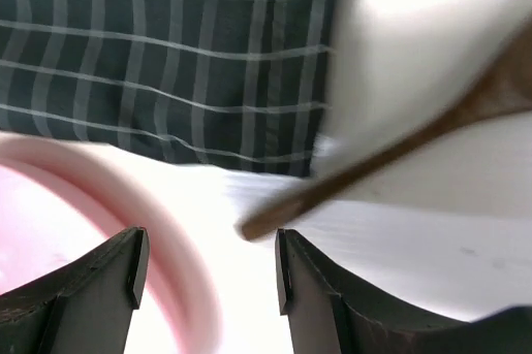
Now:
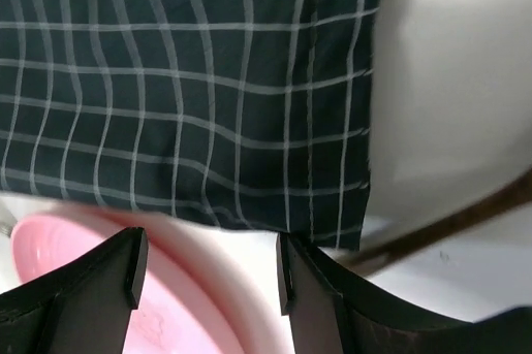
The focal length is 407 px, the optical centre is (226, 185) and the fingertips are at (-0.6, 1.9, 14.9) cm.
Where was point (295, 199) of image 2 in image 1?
[253, 119]
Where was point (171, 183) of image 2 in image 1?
[119, 108]
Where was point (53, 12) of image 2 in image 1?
out of view
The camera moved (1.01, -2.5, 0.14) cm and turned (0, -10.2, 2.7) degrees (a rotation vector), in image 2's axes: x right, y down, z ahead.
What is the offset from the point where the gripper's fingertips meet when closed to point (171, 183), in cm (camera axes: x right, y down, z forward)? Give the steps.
Match in image 1: (119, 108)
Lens distortion: small
With the camera's turn undone = (119, 108) rotated by (0, 10.2, -2.7) degrees = (190, 114)
Shift in y = 114 - 183 = -69 px
Pixels from centre = 114 - 185 = -71 px
Depth = (focal length * move down - pixels from centre * move ahead) / shift = (407 * (-2.5) - (-71) * 0.14) / (-69) = (-1017.5 - (-9.94)) / (-69) = -1007.56 / (-69) = 14.6 cm
Right of the camera = (x - centre x) * depth / focal length = (171 - 226) * 14.6 / 407 = -2.0 cm
Down from the camera = (y - centre y) * depth / focal length = (183 - 185) * 14.6 / 407 = -0.1 cm
From the fingertips = (right, down, depth) - fingertips = (-2.0, -0.1, 14.6) - (-0.6, 1.9, 14.9) = (-1.4, -2.0, -0.3) cm
Between the fingers? maybe
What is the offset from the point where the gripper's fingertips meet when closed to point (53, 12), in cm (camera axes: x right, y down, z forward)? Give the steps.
Match in image 1: out of view, so can't triangulate
Depth ≈ 15.7 cm
Right of the camera ≈ -6.8 cm
Down from the camera ≈ -6.8 cm
From the fingertips = (right, down, depth) - fingertips = (-6.8, -6.8, 15.7) - (-0.6, 1.9, 14.9) = (-6.2, -8.7, 0.8) cm
Between the fingers? no
